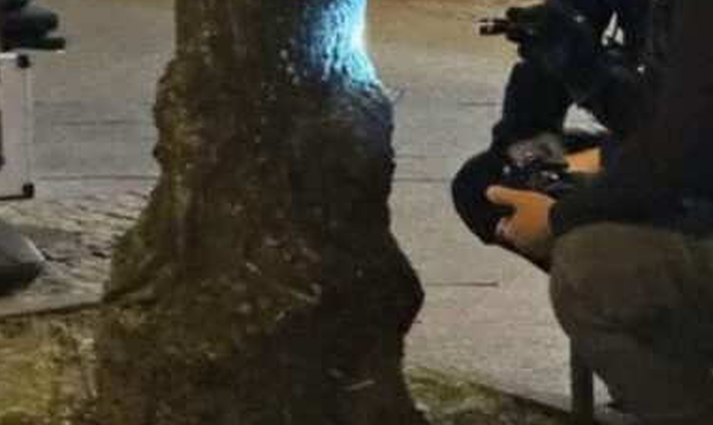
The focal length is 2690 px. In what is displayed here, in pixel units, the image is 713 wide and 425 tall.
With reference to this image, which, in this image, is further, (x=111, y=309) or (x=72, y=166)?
(x=72, y=166)

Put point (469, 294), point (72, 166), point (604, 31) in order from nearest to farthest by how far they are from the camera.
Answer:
1. point (604, 31)
2. point (469, 294)
3. point (72, 166)

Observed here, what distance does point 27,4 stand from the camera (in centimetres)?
851

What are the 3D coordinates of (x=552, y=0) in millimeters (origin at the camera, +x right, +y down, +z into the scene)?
(414, -448, 5689)

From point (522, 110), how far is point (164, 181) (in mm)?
840

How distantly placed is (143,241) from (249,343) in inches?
14.1

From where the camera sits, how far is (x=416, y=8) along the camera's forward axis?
12960 millimetres

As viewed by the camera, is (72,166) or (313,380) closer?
(313,380)

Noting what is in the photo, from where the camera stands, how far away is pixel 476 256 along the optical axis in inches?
308

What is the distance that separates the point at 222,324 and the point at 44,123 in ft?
16.1

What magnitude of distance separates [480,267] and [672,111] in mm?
2863

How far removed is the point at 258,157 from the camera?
542 centimetres

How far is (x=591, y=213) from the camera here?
4.99 metres

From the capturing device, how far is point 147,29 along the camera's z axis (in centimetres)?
1250

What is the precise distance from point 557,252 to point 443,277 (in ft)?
8.32

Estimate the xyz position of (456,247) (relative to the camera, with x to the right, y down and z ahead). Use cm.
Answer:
(29, 10, 794)

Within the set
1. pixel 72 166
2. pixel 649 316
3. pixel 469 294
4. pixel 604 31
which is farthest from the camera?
pixel 72 166

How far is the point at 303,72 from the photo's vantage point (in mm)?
5431

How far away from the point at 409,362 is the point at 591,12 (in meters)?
1.20

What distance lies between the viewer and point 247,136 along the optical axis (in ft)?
17.8

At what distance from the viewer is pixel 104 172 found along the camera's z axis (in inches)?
362

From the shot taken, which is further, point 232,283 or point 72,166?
point 72,166

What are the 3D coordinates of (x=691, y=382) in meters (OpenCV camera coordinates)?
(0.62, 0.32, 4.98)
